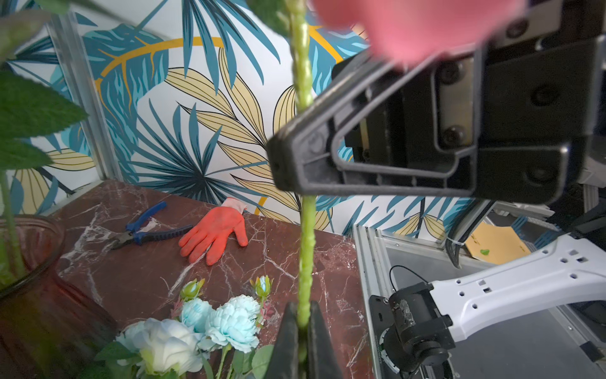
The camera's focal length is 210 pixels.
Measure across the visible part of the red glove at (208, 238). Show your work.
Physical size ≈ 16.0 cm
Edge pixels: (181, 254), (243, 219)
Size in the image = √((243 − 181)² + (254 − 219)²) = 71 px
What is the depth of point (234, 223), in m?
0.547
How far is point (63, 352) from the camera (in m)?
0.231
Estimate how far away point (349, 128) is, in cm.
6.0
